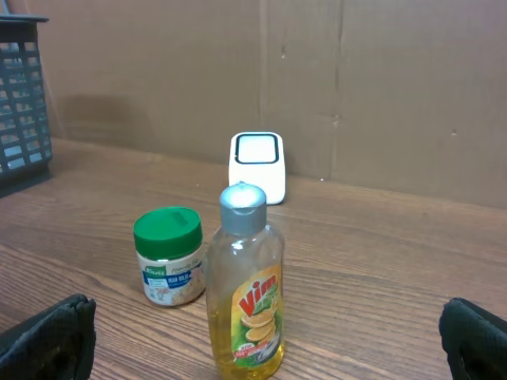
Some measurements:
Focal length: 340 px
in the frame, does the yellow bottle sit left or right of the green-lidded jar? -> right
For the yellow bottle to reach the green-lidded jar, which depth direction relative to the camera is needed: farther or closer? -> farther
